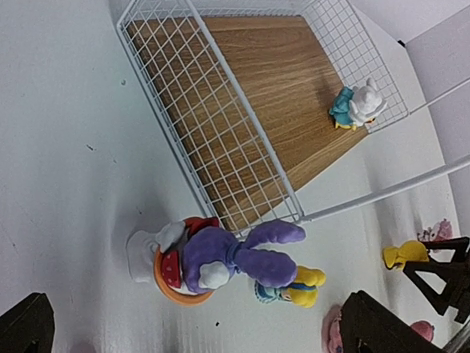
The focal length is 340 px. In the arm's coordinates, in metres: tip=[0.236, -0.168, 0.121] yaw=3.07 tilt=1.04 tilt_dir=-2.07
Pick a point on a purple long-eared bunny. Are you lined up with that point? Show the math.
Purple long-eared bunny: pixel (273, 268)
Going straight down, the gripper lands at: (82, 303)
Error right in the image ~ 0.049 m
Error up in the image ~ 0.019 m
Image right, in the arm's axes = (cos(yaw), sin(yaw)) = (cos(3.07), sin(3.07)) = (-0.997, 0.072)
Image up, in the arm's axes = (-sin(yaw), cos(yaw)) = (-0.072, -0.997)
Move = error right * image right + error up * image up = 0.049 * (-0.997, 0.072) + 0.019 * (-0.072, -0.997) = (-0.050, -0.015) m
New position = tip + move = (0.236, -0.168) + (-0.050, -0.015) = (0.186, -0.183) m
Distance to move = sqrt((-0.050)**2 + (-0.015)**2) = 0.052 m
Lined up (within 0.02 m)? 0.052 >= 0.02, so no
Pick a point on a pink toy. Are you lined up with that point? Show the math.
Pink toy: pixel (333, 347)
Going straight down, the gripper lands at: (82, 303)
Error right in the image ~ 0.225 m
Error up in the image ~ -0.049 m
Image right, in the arm's axes = (cos(yaw), sin(yaw)) = (cos(3.07), sin(3.07)) = (-0.997, 0.072)
Image up, in the arm's axes = (-sin(yaw), cos(yaw)) = (-0.072, -0.997)
Move = error right * image right + error up * image up = 0.225 * (-0.997, 0.072) + (-0.049) * (-0.072, -0.997) = (-0.221, 0.065) m
New position = tip + move = (0.236, -0.168) + (-0.221, 0.065) = (0.015, -0.103) m
Distance to move = sqrt((-0.221)**2 + 0.065**2) = 0.230 m
Lined up (within 0.02 m)? 0.230 >= 0.02, so no
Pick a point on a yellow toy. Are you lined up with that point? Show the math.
Yellow toy: pixel (413, 250)
Going straight down, the gripper lands at: (82, 303)
Error right in the image ~ 0.365 m
Error up in the image ~ 0.041 m
Image right, in the arm's axes = (cos(yaw), sin(yaw)) = (cos(3.07), sin(3.07)) = (-0.997, 0.072)
Image up, in the arm's axes = (-sin(yaw), cos(yaw)) = (-0.072, -0.997)
Move = error right * image right + error up * image up = 0.365 * (-0.997, 0.072) + 0.041 * (-0.072, -0.997) = (-0.367, -0.015) m
New position = tip + move = (0.236, -0.168) + (-0.367, -0.015) = (-0.131, -0.183) m
Distance to move = sqrt((-0.367)**2 + (-0.015)**2) = 0.367 m
Lined up (within 0.02 m)? 0.367 >= 0.02, so no
